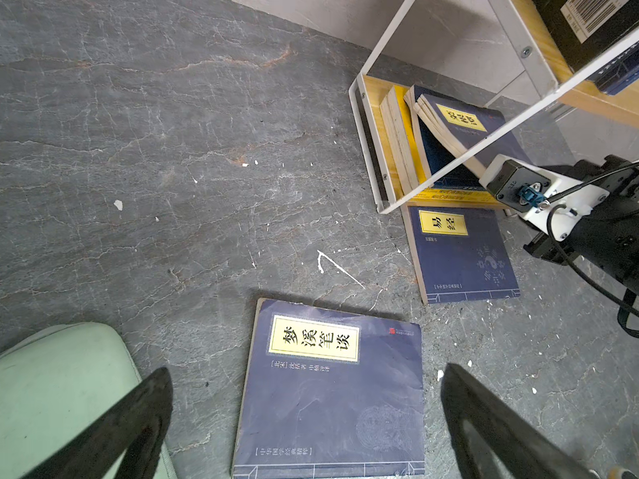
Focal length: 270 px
Judged from the camera's view, is the sentence 'the pale green pouch near (47, 399) is not on the gripper's left' false or true? Return JSON.
Answer: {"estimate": "false"}
To guard the blurred navy book near (463, 121) against a sideways collision with the pale green pouch near (47, 399), on which side of the blurred navy book near (463, 121) should a bumper go, left or right? Return JSON.
Answer: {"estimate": "left"}
If the only one of the blurred navy book near (463, 121) and the pale green pouch near (47, 399) left unmoved is the one nearest the lens, is the blurred navy book near (463, 121) left unmoved? Return JSON.
Answer: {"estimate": "no"}
Should a centred tool travel towards or away from the right side of the frame to grab the yellow book near (450, 194)? Return JSON.
Answer: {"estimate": "towards"}
Which direction in the picture, left or right, would the yellow book near (450, 194) travel if it were pushed directly toward the gripper? Return JSON.
Answer: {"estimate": "left"}
Where, left or right, would the blurred navy book near (463, 121) be in a left-right mirrored copy of the picture? Return JSON.
Answer: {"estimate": "left"}
